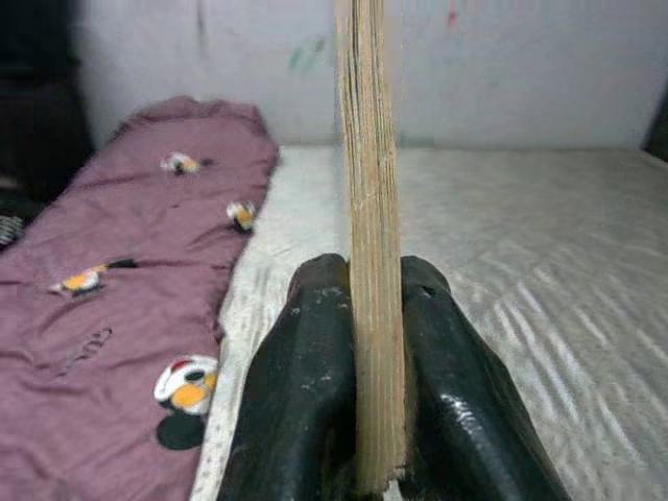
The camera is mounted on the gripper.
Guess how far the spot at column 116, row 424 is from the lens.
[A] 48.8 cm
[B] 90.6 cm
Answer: A
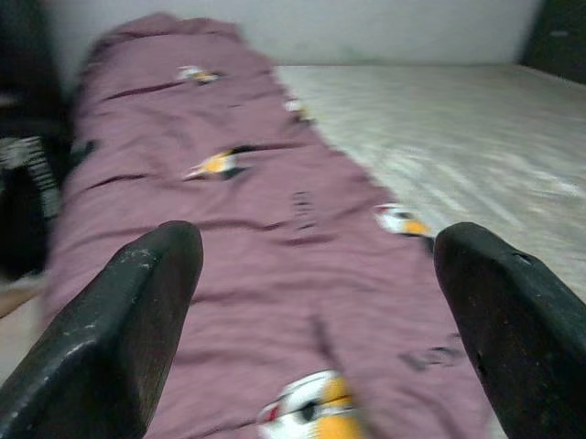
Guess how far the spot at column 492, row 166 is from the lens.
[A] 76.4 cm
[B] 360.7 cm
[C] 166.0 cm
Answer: A
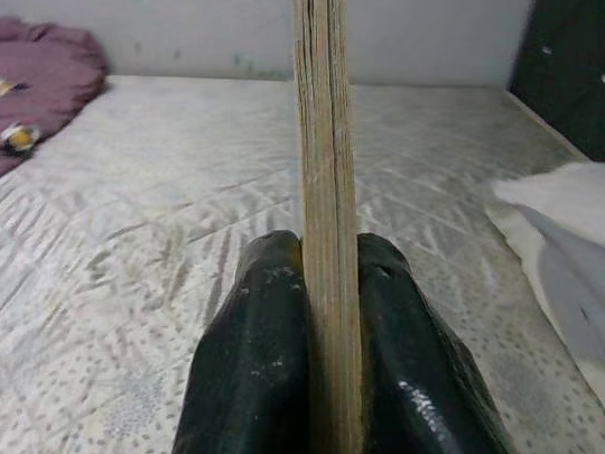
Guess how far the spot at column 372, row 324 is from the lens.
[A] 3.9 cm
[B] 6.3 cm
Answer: B
